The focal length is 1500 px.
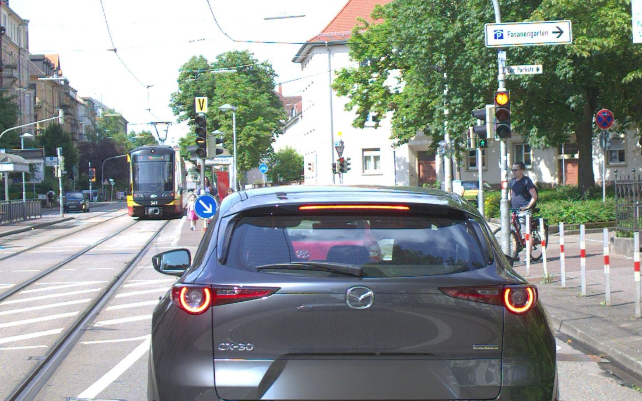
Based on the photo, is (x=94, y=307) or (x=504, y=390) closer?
(x=504, y=390)

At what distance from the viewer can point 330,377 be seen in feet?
20.2

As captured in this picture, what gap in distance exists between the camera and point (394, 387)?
6.08m

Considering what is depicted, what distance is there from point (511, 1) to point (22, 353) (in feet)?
104

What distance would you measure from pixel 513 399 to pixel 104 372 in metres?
6.66

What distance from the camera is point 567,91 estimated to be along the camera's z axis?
155ft

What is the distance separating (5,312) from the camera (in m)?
18.6

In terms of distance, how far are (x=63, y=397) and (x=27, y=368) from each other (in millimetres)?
1831

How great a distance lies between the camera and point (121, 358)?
523 inches

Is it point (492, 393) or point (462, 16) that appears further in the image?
point (462, 16)

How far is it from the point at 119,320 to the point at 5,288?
6586mm

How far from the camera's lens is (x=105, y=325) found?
53.0 feet

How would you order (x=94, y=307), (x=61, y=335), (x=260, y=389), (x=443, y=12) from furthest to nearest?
(x=443, y=12) → (x=94, y=307) → (x=61, y=335) → (x=260, y=389)

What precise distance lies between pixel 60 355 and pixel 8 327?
2976mm

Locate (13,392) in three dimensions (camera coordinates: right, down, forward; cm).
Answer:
(-226, 141, 1104)

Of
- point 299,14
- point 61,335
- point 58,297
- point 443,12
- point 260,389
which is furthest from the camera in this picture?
point 299,14

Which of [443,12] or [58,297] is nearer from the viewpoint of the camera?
[58,297]

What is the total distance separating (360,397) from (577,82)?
145ft

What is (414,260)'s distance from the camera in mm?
6632

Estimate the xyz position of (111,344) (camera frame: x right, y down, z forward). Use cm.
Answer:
(-200, 137, 1433)

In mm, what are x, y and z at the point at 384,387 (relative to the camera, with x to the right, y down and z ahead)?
(261, 763, 6142)

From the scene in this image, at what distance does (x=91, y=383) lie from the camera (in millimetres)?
11721

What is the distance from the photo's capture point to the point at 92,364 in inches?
503
